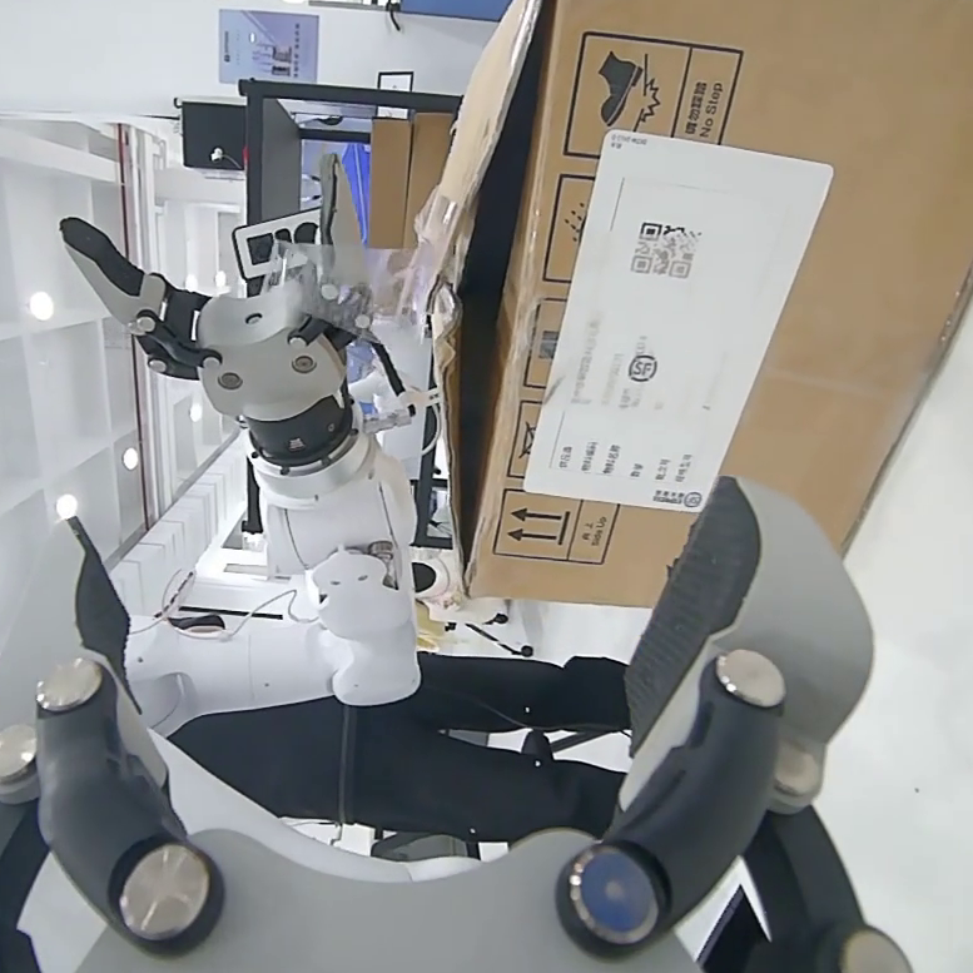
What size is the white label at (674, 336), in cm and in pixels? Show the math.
Actual span ≈ 13.8 cm
Edges: (634, 507), (721, 146)
Span in the image = √((721 − 634)² + (507 − 146)²) = 371 px
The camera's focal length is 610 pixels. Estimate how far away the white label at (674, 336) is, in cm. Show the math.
Depth = focal length × actual span / span in the image = 610 × 13.8 / 371 = 22.7 cm
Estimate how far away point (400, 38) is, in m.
4.007
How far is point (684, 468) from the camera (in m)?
0.247
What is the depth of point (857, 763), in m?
0.253
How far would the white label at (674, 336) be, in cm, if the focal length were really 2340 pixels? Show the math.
Depth = focal length × actual span / span in the image = 2340 × 13.8 / 371 = 87.0 cm
